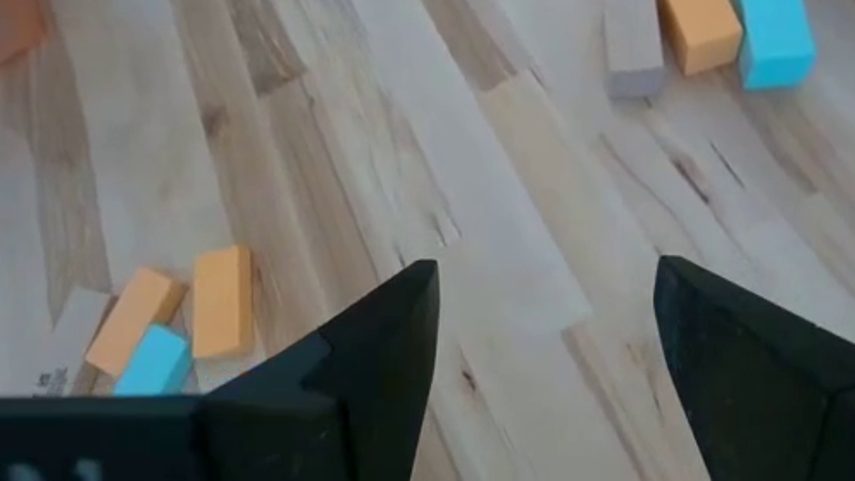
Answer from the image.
gripper move toward the orange block near (704,28) (inches) = right by 4.0; up by 1.2; forward by 8.4
gripper move toward the teal block near (776,57) (inches) = right by 5.3; up by 0.7; forward by 7.7
the tan block near (221,273) offset from gripper (L/R) (inches) = left by 6.7
